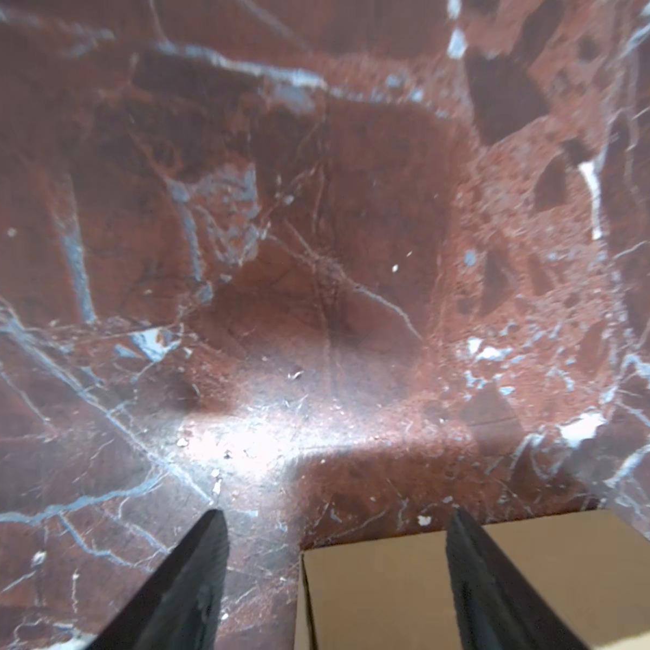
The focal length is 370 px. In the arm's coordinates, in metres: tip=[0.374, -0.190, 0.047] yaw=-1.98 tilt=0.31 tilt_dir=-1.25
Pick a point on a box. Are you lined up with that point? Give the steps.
Box: at (376, 591)
Going straight down, the gripper lands at: (309, 445)
Gap right in the image: about 0.020 m
Gap up in the image: about -0.047 m
Image right, in the arm's axes = (cos(yaw), sin(yaw)) = (cos(-1.98), sin(-1.98)) = (-0.398, -0.917)
Image up, in the arm's axes = (-sin(yaw), cos(yaw)) = (0.917, -0.398)
Move = gap right * image right + gap up * image up = 0.020 * (-0.398, -0.917) + (-0.047) * (0.917, -0.398) = (-0.051, 0.000) m
New position = tip + move = (0.374, -0.190) + (-0.051, 0.000) = (0.323, -0.190) m
Length of the move = sqrt((-0.051)^2 + 0.000^2) = 0.051 m
Lined up (within 0.02 m)? 0.051 >= 0.02, so no
